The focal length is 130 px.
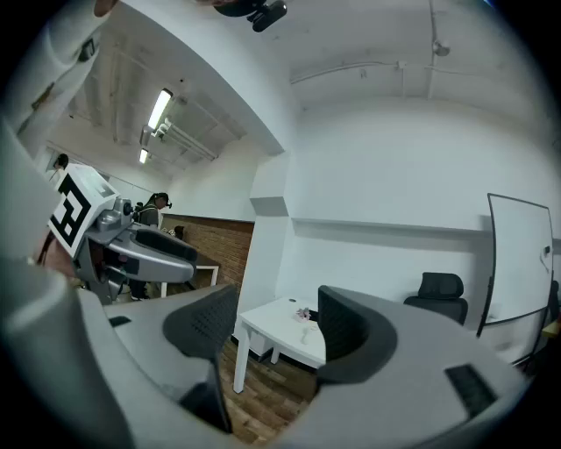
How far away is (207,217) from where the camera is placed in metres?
2.235

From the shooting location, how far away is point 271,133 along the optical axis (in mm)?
1125

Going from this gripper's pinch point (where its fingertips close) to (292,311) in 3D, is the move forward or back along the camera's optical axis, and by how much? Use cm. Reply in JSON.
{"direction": "forward", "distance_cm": 73.0}

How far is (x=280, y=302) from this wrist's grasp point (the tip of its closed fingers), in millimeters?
1069

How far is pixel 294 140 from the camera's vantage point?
4.742 ft

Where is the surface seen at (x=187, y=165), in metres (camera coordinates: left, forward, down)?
(3.106, 3.664, -1.855)

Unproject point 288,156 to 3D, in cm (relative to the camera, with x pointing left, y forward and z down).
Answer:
(-8.5, 125.5, -65.3)

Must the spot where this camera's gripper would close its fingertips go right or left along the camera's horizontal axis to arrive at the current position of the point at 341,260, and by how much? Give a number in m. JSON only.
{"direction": "right", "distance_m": 0.550}

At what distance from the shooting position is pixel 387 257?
2.940 feet

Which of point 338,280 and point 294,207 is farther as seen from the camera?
point 294,207

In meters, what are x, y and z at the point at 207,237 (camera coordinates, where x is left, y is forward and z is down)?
(1.352, 2.246, 0.301)

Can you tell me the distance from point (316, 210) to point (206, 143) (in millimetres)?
3058

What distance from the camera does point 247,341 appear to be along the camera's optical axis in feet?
2.128

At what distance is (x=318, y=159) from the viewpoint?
1291 mm

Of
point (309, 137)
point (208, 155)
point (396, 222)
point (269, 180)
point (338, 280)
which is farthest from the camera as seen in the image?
point (208, 155)

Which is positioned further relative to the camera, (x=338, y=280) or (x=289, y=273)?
(x=289, y=273)

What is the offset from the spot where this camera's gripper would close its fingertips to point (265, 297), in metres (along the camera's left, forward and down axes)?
(0.138, 1.038, 0.677)

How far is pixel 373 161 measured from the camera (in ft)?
3.268

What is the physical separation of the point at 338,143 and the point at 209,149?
104.64 inches

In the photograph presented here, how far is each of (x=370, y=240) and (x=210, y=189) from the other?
263.5cm

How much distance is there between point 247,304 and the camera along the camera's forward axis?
3.987 ft

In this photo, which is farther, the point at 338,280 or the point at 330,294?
the point at 338,280

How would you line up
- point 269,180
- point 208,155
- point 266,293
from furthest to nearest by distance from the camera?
1. point 208,155
2. point 269,180
3. point 266,293

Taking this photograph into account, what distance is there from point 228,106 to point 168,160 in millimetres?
4268

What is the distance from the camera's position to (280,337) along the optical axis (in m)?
0.525

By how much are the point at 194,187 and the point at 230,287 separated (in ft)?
11.786

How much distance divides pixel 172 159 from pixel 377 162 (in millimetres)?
5188
